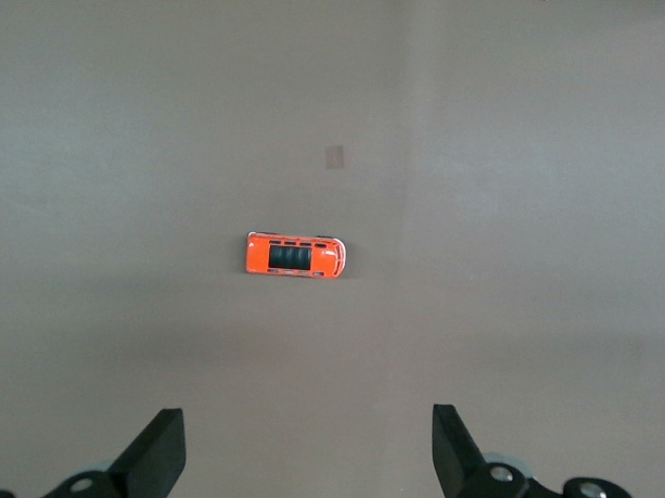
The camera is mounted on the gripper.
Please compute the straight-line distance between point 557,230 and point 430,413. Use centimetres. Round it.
about 31 centimetres
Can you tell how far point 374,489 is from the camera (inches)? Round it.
about 23 inches
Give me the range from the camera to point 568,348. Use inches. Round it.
about 23 inches
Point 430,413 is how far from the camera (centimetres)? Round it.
about 58 centimetres
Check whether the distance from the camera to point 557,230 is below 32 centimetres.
nope
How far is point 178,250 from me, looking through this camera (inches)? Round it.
about 22 inches
